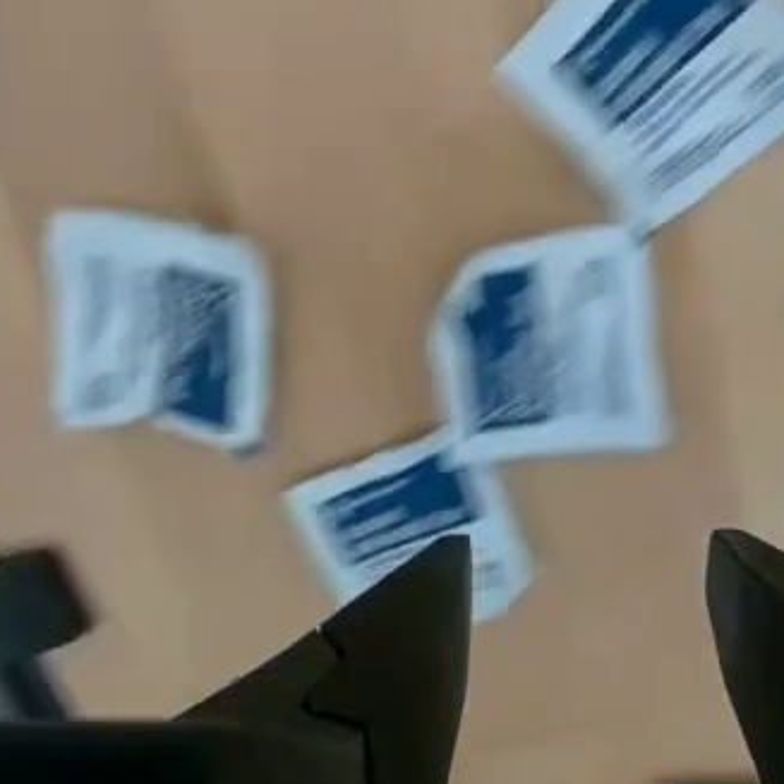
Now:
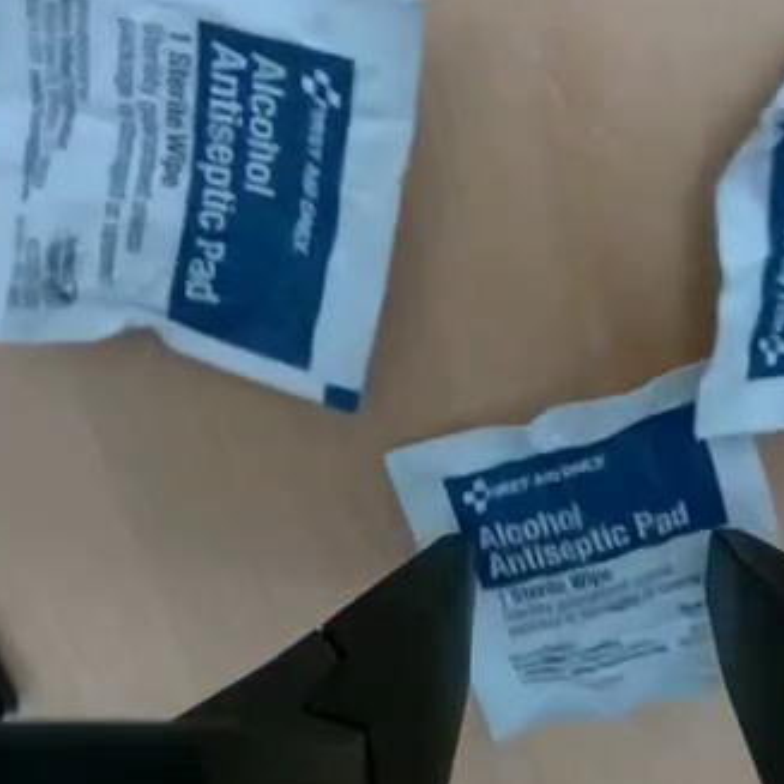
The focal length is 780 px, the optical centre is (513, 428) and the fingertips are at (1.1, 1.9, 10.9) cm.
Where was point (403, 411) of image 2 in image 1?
[290, 459]
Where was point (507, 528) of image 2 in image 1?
[362, 524]
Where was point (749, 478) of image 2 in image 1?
[492, 487]
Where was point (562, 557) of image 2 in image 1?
[398, 538]
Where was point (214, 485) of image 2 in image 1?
[191, 502]
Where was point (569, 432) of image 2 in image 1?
[386, 466]
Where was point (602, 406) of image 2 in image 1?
[402, 451]
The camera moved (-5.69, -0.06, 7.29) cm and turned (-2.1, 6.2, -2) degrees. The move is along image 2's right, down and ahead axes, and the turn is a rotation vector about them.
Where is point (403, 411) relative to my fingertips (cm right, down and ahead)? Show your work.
Same point in image 1: (290, 459)
Lens distortion: small
Corrected for the turn = (290, 459) rotated by (2.1, -6.2, 2) degrees = (195, 421)
Shift in x = 195 - 403 = -208 px
Pixels from centre = 195 - 513 = -318 px
Depth = (focal length · move right - pixels from centre · move ahead) / shift = (780 · (-5.69) - (-318) · 7.29) / (-208) = (-4438.2 - (-2318.22)) / (-208) = -2119.98 / (-208) = 10.2 cm
Right of the camera = (x - centre x) · depth / focal length = (403 - 513) · 10.2 / 780 = -1.4 cm
Down from the camera = (y - centre y) · depth / focal length = (411 - 428) · 10.2 / 780 = -0.2 cm
Offset = (right, down, depth) - fingertips = (-1.4, -0.2, 10.2) - (1.1, 1.9, 10.9) = (-2.5, -2.1, -0.7) cm
If I closed now, would that point be between the fingertips? no
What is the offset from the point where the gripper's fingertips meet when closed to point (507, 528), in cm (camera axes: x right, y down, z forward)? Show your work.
Same point in image 1: (362, 524)
Lens distortion: small
Corrected for the turn = (362, 524) rotated by (2.1, -6.2, 2) degrees = (270, 490)
Shift in x = 270 - 507 = -237 px
Pixels from centre = 270 - 513 = -243 px
Depth = (focal length · move right - pixels from centre · move ahead) / shift = (780 · (-5.69) - (-243) · 7.29) / (-237) = (-4438.2 - (-1771.47)) / (-237) = -2666.73 / (-237) = 11.3 cm
Right of the camera = (x - centre x) · depth / focal length = (507 - 513) · 11.3 / 780 = -0.1 cm
Down from the camera = (y - centre y) · depth / focal length = (528 - 428) · 11.3 / 780 = 1.4 cm
Offset = (right, down, depth) - fingertips = (-0.1, 1.4, 11.3) - (1.1, 1.9, 10.9) = (-1.2, -0.5, 0.4) cm
If I closed now, would that point be between the fingertips? yes
